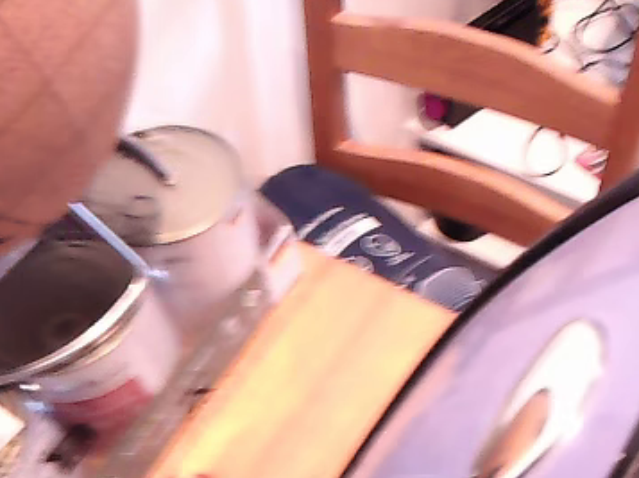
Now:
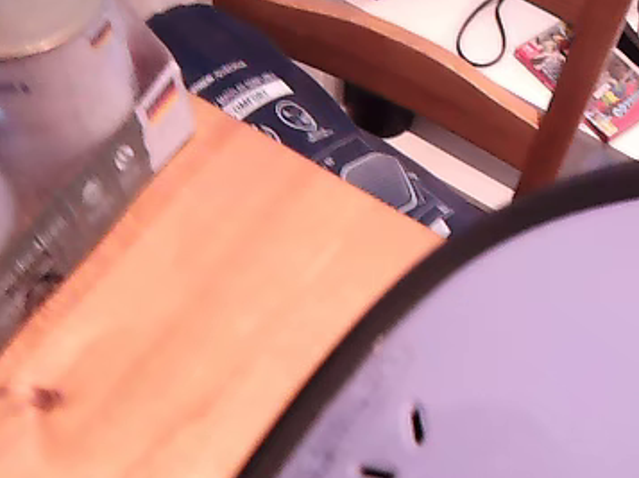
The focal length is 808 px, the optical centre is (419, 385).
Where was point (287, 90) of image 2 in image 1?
[375, 224]
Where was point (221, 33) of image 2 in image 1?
[320, 186]
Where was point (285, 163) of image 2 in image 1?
[371, 287]
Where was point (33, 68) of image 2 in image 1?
[191, 244]
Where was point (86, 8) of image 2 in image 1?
[225, 198]
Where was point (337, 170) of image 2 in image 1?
[415, 287]
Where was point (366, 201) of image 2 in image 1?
[436, 311]
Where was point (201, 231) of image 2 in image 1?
[310, 346]
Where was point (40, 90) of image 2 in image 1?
[196, 259]
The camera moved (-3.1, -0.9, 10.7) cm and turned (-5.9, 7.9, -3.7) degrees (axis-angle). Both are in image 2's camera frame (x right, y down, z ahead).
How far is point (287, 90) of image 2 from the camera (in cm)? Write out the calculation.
In image 1: (375, 224)
Lens distortion: small
Without the rotation = (375, 224) rotated by (5.9, -7.9, 3.7) degrees = (273, 125)
Disparity in y = 125 - 90 = 35 px
Pixels from centre = 125 - 385 = -260 px
Depth = (focal length * move down - pixels from centre * move ahead) / disparity = (808 * (-0.9) - (-260) * 10.7) / 35 = (-727.2 - (-2782)) / 35 = 2054.8 / 35 = 58.7 cm
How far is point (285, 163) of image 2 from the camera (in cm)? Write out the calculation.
In image 1: (371, 287)
Lens distortion: small
Without the rotation = (371, 287) rotated by (5.9, -7.9, 3.7) degrees = (265, 192)
Disparity in y = 192 - 163 = 29 px
Pixels from centre = 192 - 385 = -193 px
Depth = (focal length * move down - pixels from centre * move ahead) / disparity = (808 * (-0.9) - (-193) * 10.7) / 29 = (-727.2 - (-2065.1)) / 29 = 1337.9 / 29 = 46.1 cm
